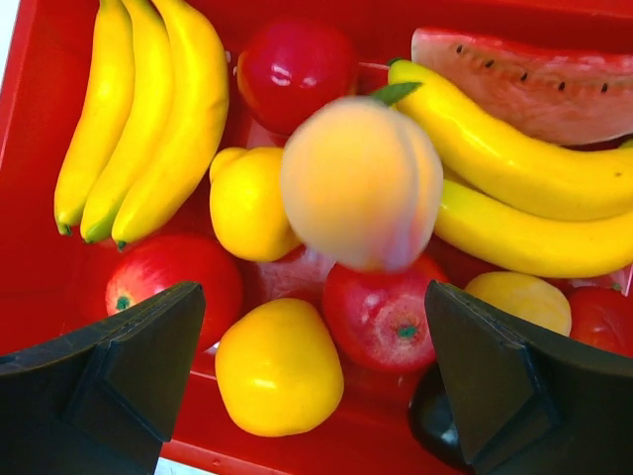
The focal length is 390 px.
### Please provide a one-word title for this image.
Fruit

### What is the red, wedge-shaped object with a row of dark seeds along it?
A watermelon slice

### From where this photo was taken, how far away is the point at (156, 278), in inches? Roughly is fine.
9 inches or so.

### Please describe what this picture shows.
A gripper with two dark fingers is positioned above a red container filled with assorted artificial-looking fruit, with a blurred peach-coloured fruit nearest the camera.

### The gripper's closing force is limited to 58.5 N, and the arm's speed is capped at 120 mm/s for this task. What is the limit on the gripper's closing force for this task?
The gripper's closing force is limited to 58.5 N.

